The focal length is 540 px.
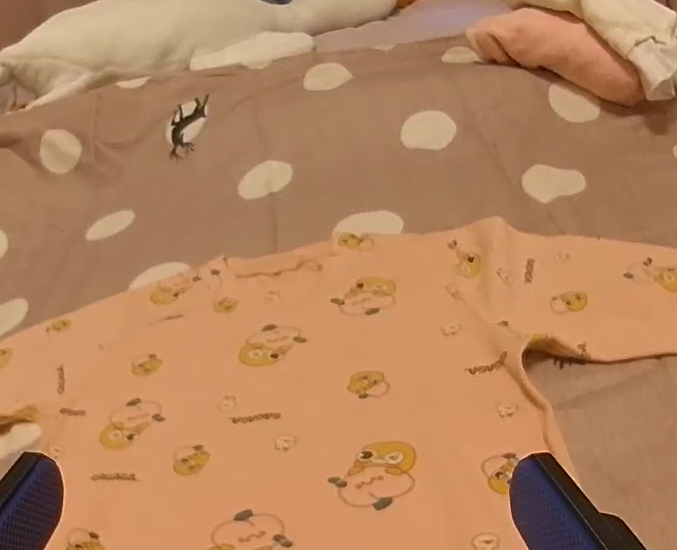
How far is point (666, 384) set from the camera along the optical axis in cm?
28.5

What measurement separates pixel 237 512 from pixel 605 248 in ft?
1.11

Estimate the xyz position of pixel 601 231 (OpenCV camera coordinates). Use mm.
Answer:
(227, -40, 425)

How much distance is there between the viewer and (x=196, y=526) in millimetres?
268

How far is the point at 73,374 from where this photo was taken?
0.40 m

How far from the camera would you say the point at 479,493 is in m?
0.26

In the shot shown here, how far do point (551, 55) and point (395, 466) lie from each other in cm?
54.0

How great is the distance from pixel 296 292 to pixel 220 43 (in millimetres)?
619

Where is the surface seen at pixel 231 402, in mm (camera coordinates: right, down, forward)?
(-71, 85, 346)

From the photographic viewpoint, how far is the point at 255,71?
0.75 metres

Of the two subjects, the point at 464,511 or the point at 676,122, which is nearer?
the point at 464,511

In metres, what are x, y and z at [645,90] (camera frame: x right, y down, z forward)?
(0.363, -0.218, 0.533)

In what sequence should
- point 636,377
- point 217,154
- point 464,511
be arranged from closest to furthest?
point 464,511, point 636,377, point 217,154

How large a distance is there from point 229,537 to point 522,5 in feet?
2.26

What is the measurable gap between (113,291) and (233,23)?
602mm

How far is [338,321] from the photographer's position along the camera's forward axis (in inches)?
15.54

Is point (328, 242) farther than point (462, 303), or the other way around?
point (328, 242)

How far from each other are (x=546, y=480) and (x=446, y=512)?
0.18 m

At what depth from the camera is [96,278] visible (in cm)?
53.5

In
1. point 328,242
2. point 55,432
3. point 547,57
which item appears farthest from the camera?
point 547,57

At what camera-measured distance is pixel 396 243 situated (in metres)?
0.46

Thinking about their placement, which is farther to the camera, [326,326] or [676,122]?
[676,122]

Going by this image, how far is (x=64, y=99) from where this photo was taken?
0.74 metres
